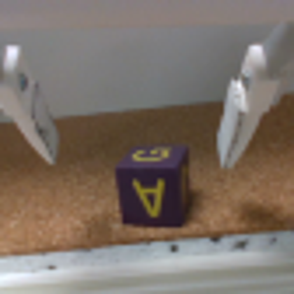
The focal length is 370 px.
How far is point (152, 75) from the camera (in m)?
0.463
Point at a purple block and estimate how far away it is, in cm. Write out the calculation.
Pixel: (152, 180)
Edges: (120, 187), (187, 187)
Size in the image = 187 − 120 = 67 px
Physical size ≈ 3.5 cm
Depth = focal length × physical size / size in the image = 370 × 3.5 / 67 = 19.3 cm
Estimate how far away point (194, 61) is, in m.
0.457
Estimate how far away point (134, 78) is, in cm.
46.5
